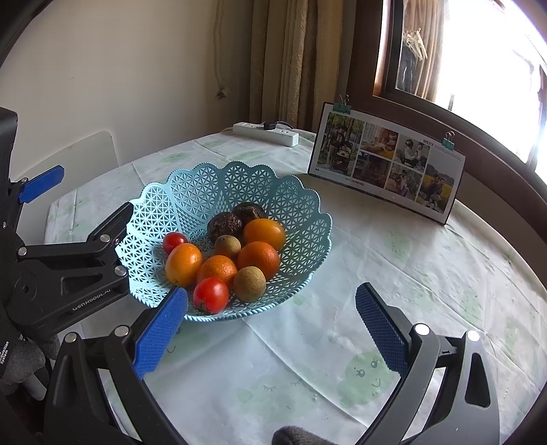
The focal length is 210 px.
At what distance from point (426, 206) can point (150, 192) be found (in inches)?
17.46

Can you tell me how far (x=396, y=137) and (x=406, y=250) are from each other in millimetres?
200

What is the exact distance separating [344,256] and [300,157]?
28.8 cm

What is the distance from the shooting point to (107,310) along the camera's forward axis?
0.155 meters

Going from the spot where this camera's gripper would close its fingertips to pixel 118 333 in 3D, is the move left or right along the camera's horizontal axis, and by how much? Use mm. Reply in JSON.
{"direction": "left", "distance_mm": 61}

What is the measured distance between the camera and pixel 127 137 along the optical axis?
58.2 centimetres

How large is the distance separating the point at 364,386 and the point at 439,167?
1.197 ft

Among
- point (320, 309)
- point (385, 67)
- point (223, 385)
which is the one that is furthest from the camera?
point (385, 67)

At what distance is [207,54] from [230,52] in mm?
105

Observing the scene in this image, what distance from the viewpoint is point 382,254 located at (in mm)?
244

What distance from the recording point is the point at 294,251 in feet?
0.707

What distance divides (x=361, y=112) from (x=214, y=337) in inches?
15.58

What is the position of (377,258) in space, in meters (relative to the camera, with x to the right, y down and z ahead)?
(0.132, 0.041, 0.237)

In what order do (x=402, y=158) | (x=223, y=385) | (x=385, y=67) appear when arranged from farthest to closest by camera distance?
(x=385, y=67), (x=402, y=158), (x=223, y=385)

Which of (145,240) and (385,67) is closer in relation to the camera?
(145,240)

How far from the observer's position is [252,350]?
152mm

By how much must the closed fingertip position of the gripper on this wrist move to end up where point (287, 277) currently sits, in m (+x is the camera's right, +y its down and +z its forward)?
(0.013, 0.009, 0.056)

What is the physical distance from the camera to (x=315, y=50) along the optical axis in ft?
1.867

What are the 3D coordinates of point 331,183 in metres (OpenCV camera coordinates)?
(0.110, -0.079, 0.371)

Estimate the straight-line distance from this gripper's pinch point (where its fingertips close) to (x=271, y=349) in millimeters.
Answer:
71

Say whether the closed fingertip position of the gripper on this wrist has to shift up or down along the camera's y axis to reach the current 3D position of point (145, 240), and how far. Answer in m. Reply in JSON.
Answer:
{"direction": "up", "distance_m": 0.021}

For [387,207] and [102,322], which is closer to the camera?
[102,322]

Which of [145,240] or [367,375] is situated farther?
[145,240]

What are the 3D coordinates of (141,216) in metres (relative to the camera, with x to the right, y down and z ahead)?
(-0.151, -0.012, 0.210)

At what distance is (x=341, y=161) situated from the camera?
357mm

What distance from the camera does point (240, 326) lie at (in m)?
0.168

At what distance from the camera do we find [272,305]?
13.1 cm
